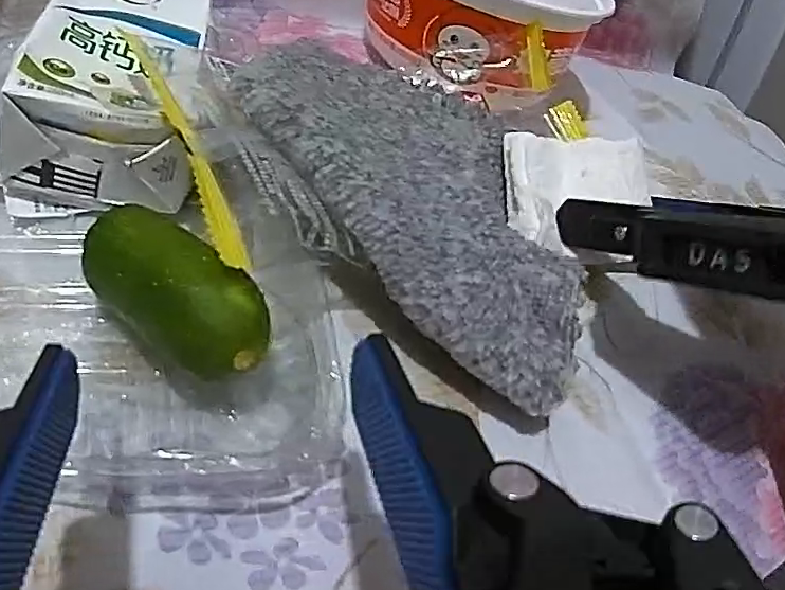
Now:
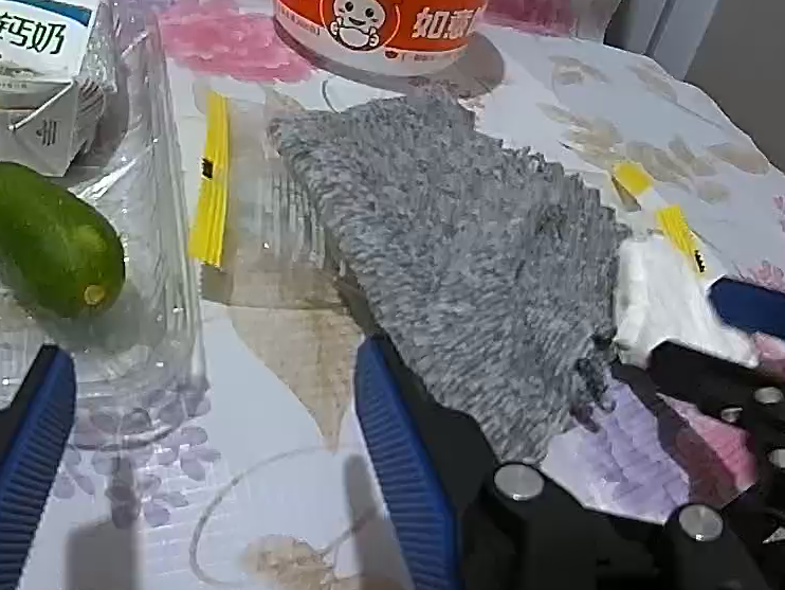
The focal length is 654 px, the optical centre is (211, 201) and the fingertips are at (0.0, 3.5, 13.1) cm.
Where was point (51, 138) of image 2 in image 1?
[168, 175]
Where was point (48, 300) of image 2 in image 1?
[191, 362]
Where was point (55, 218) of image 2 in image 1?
[203, 277]
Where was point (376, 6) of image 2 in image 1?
[481, 41]
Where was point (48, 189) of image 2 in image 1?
[187, 241]
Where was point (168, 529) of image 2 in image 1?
out of view
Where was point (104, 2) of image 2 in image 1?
[211, 25]
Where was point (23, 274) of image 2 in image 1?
[164, 334]
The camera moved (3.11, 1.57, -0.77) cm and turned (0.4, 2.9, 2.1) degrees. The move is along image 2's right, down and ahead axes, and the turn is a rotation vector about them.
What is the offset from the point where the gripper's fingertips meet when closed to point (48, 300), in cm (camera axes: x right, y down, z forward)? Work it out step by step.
Same point in image 1: (191, 362)
Lens distortion: small
With the camera's turn undone = (191, 362) rotated by (-0.4, -2.9, -2.1) degrees = (164, 369)
Disparity in x = 164 - 48 = 116 px
Pixels from centre = 164 - 211 = -47 px
Depth = (focal length · move right - pixels from centre · move ahead) / disparity = (654 · 3.11 - (-47) · (-0.77)) / 116 = (2033.94 - 36.19) / 116 = 1997.75 / 116 = 17.2 cm
Right of the camera = (x - centre x) · depth / focal length = (48 - 211) · 17.2 / 654 = -4.3 cm
Down from the camera = (y - centre y) · depth / focal length = (300 - 201) · 17.2 / 654 = 2.6 cm
From the fingertips = (right, down, depth) - fingertips = (-4.3, 2.6, 17.2) - (0.0, 3.5, 13.1) = (-4.3, -0.9, 4.1) cm
Between the fingers? no
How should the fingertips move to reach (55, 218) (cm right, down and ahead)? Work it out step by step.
Same point in image 1: (203, 277)
Lens distortion: small
With the camera's turn undone = (203, 277) rotated by (-0.4, -2.9, -2.1) degrees = (173, 283)
Disparity in x = 173 - 55 = 118 px
Pixels from centre = 173 - 211 = -38 px
Depth = (focal length · move right - pixels from centre · move ahead) / disparity = (654 · 3.11 - (-38) · (-0.77)) / 118 = (2033.94 - 29.26) / 118 = 2004.68 / 118 = 17.0 cm
Right of the camera = (x - centre x) · depth / focal length = (55 - 211) · 17.0 / 654 = -4.1 cm
Down from the camera = (y - centre y) · depth / focal length = (218 - 201) · 17.0 / 654 = 0.4 cm
From the fingertips = (right, down, depth) - fingertips = (-4.1, 0.4, 17.0) - (0.0, 3.5, 13.1) = (-4.1, -3.1, 3.9) cm
Between the fingers? no
